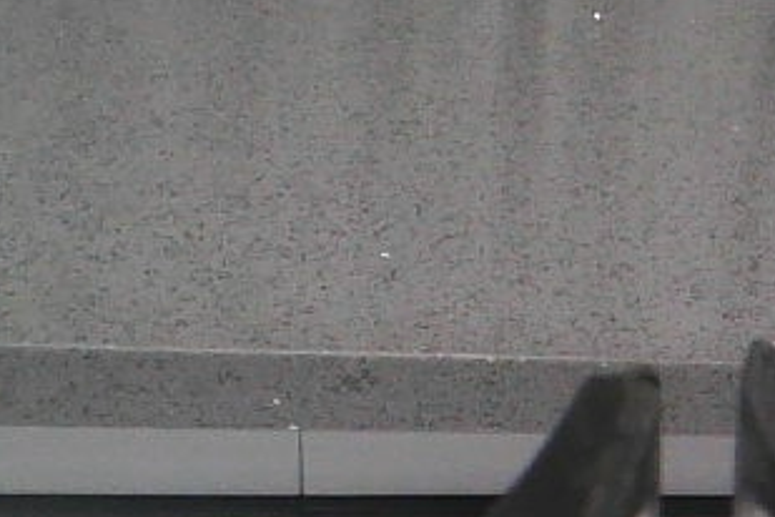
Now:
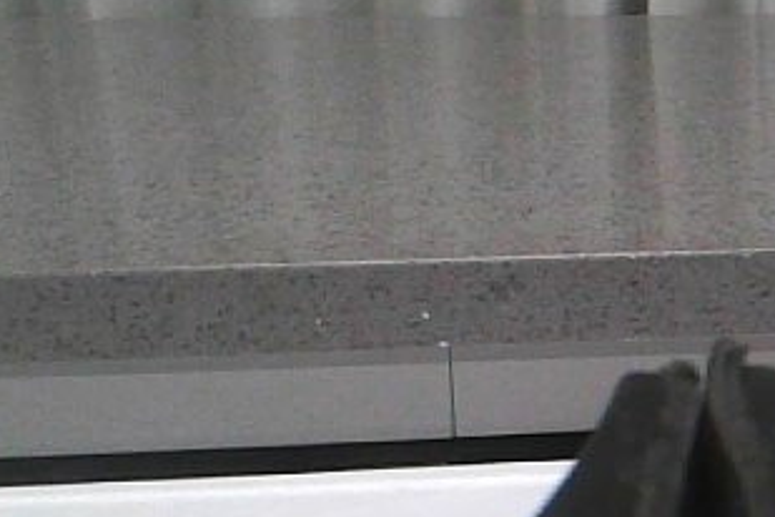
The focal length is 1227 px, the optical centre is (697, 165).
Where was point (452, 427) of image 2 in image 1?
[300, 486]
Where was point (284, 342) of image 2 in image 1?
[130, 418]
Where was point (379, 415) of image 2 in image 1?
[226, 483]
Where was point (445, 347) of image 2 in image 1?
[295, 430]
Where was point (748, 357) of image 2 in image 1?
hidden
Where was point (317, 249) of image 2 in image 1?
[167, 325]
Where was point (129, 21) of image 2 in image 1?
out of view
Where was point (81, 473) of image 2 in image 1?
out of view
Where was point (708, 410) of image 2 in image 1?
on the gripper
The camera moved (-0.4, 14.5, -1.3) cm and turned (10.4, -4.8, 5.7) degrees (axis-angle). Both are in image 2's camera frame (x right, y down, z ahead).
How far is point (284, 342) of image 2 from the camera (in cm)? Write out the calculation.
Same point in image 1: (130, 418)
Lens distortion: small
Corrected for the turn = (130, 418) rotated by (-10.4, 4.8, -5.7) degrees = (260, 701)
Shift in y = 701 - 342 = 359 px
Pixels from centre = 701 - 165 = 536 px
Depth = (focal length * move down - pixels from centre * move ahead) / shift = (1227 * 14.5 - 536 * (-1.3)) / 359 = (17791.5 - (-696.8)) / 359 = 18488.3 / 359 = 51.5 cm
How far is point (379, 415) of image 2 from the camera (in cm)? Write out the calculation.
Same point in image 1: (226, 483)
Lens distortion: small
Corrected for the turn = (226, 483) rotated by (-10.4, 4.8, -5.7) degrees = (359, 766)
Shift in y = 766 - 415 = 351 px
Pixels from centre = 766 - 165 = 601 px
Depth = (focal length * move down - pixels from centre * move ahead) / shift = (1227 * 14.5 - 601 * (-1.3)) / 351 = (17791.5 - (-781.3)) / 351 = 18572.8 / 351 = 52.9 cm
